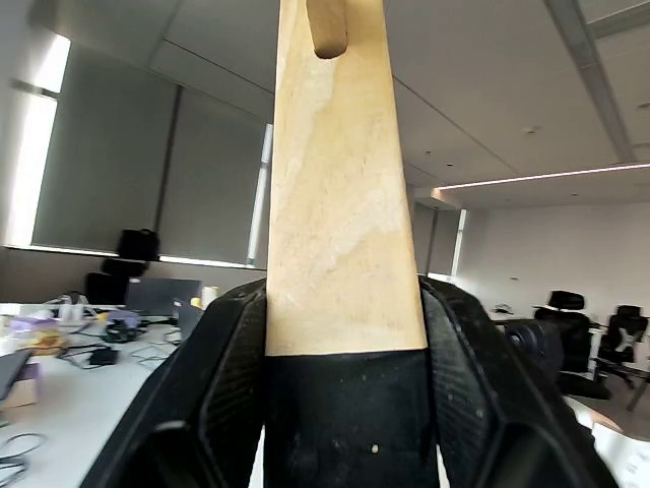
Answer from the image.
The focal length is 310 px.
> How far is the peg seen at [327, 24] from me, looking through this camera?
9.5 cm
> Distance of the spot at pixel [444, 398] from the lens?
6.7 cm
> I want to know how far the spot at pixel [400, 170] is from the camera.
8.7 cm
